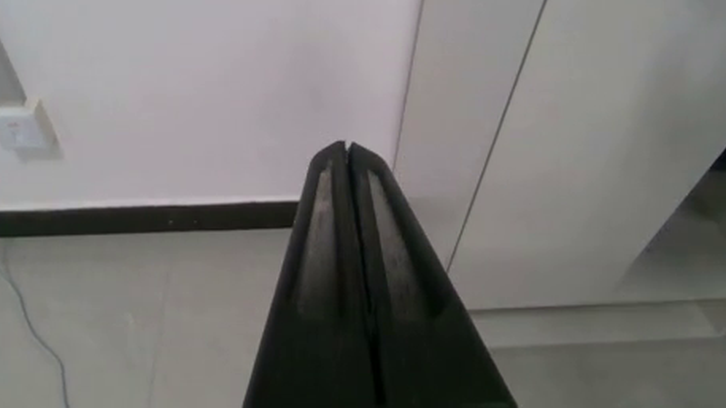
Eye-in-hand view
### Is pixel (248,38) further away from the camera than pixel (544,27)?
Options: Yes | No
Yes

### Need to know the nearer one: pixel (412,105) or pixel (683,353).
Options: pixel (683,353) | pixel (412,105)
pixel (412,105)

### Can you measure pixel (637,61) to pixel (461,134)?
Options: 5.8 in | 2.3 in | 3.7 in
5.8 in

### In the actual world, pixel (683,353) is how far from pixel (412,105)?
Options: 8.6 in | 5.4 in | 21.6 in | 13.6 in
21.6 in

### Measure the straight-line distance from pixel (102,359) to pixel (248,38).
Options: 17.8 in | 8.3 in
17.8 in

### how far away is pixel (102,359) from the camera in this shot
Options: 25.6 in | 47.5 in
25.6 in

